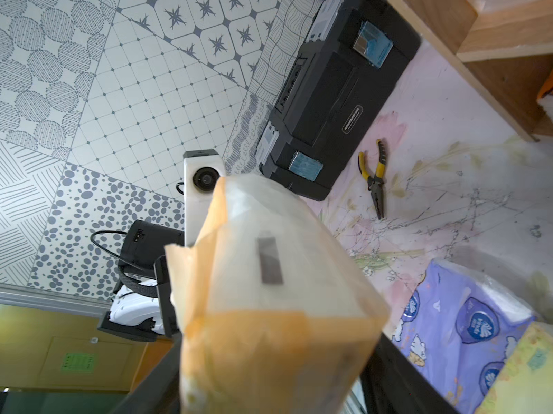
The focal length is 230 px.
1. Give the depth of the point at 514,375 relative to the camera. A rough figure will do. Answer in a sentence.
The z-distance from the camera to the point at 514,375 is 20 cm.
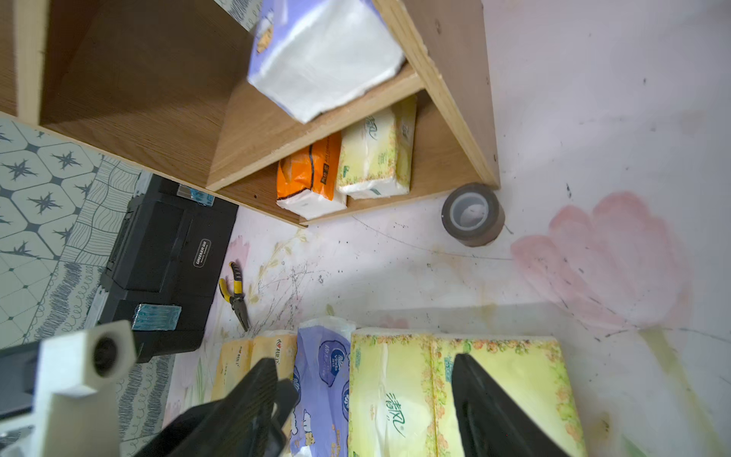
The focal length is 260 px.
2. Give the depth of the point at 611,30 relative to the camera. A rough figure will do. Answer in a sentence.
The z-distance from the camera to the point at 611,30 is 25 cm.
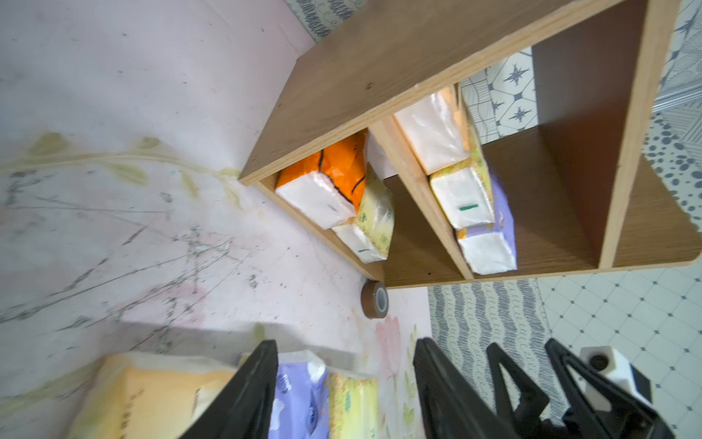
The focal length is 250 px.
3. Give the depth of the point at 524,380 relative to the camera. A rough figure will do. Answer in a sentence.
The z-distance from the camera to the point at 524,380 is 25 cm.
